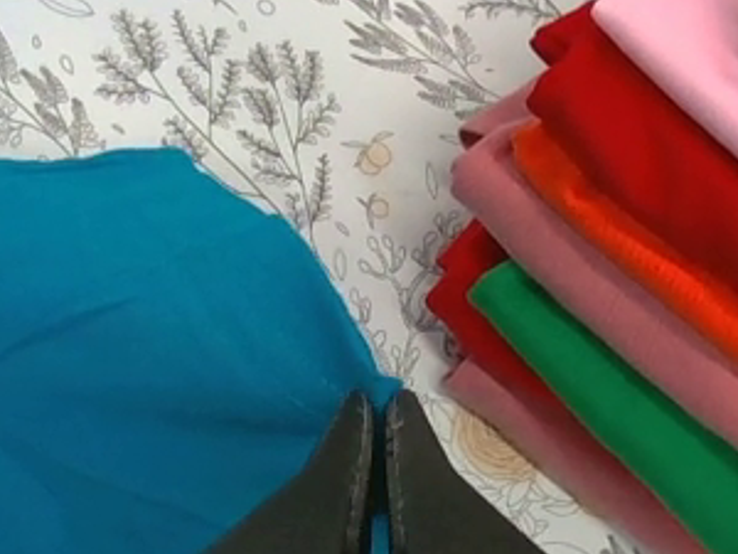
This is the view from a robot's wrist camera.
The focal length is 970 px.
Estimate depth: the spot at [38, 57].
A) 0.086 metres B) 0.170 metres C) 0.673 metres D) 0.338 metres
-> D) 0.338 metres
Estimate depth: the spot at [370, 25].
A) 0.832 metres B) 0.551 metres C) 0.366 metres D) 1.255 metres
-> C) 0.366 metres
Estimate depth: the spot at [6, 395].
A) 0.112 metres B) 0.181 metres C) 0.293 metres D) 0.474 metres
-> C) 0.293 metres
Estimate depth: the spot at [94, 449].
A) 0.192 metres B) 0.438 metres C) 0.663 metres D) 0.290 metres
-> D) 0.290 metres
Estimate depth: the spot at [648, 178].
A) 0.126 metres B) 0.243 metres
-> B) 0.243 metres
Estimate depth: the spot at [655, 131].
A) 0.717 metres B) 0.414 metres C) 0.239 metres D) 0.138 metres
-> C) 0.239 metres
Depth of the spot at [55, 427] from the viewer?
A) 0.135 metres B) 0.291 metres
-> B) 0.291 metres
